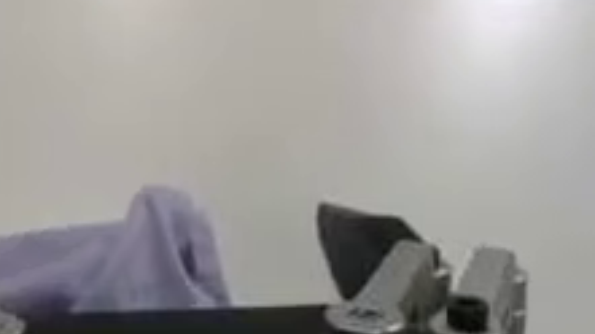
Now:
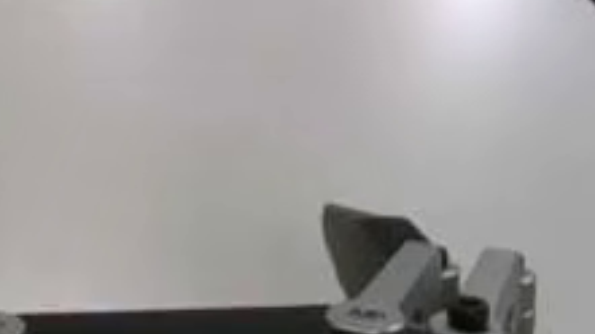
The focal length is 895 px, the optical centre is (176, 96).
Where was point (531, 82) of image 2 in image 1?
[593, 101]
